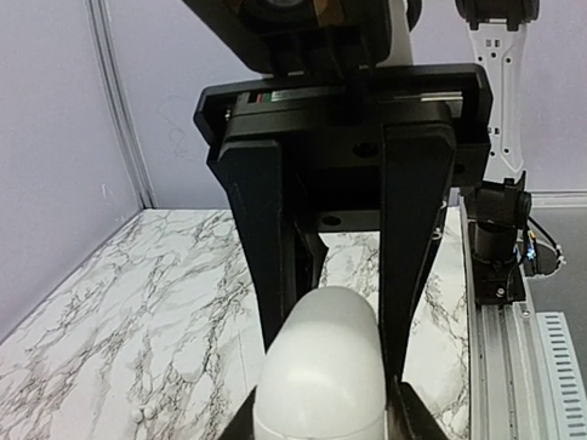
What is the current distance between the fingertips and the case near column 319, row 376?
I'd put it at 2.6cm.
